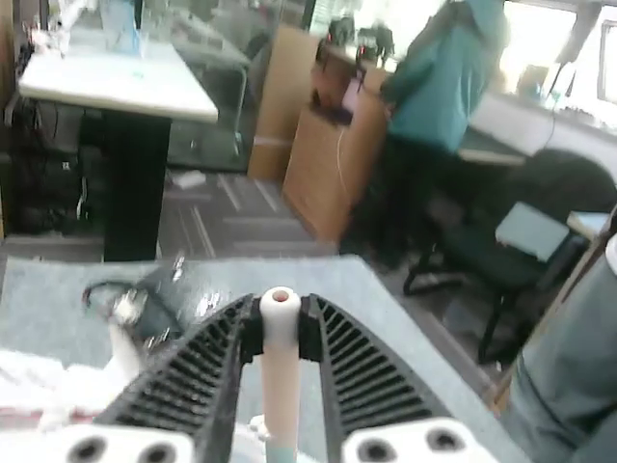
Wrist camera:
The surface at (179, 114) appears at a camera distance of 1.21 m.
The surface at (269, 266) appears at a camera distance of 0.75 m.
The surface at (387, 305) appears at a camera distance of 0.75 m.
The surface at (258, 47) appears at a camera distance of 2.35 m.
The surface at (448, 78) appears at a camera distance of 1.59 m.
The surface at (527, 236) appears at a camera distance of 1.67 m.
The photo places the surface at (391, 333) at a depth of 0.69 m.
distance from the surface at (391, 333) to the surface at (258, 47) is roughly 2.05 m
